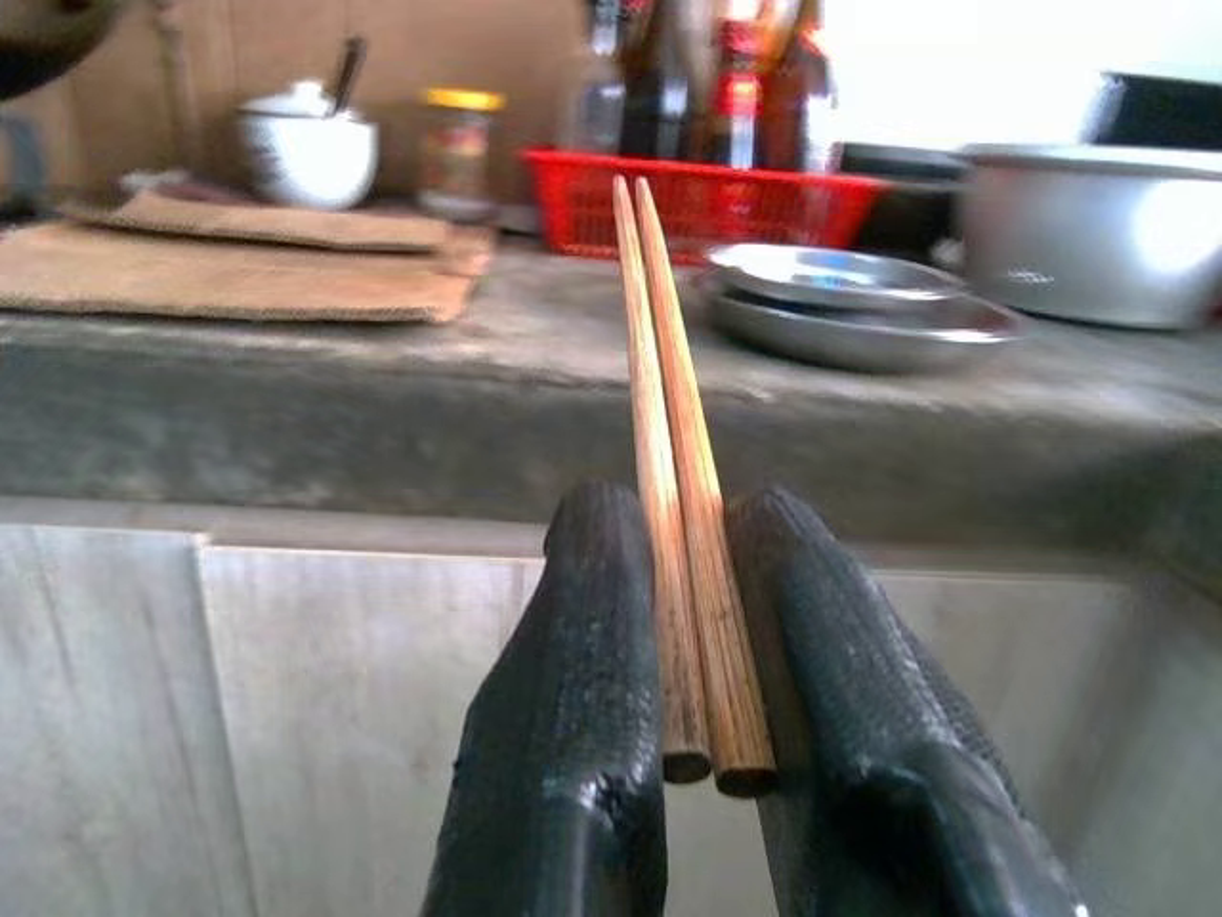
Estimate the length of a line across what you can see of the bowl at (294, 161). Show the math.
Physical size ≈ 11.8 cm
Opposite edges: (247, 161), (375, 161)
Size in pixels = 375 − 247 = 128 px
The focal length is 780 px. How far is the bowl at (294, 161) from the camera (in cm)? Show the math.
Depth = focal length × physical size ÷ size in pixels = 780 × 11.8 ÷ 128 = 71.9 cm
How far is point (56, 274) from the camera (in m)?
0.416
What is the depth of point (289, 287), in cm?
44.8
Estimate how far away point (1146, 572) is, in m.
0.413
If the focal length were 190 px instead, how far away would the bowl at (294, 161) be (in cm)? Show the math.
Depth = focal length × physical size ÷ size in pixels = 190 × 11.8 ÷ 128 = 17.5 cm
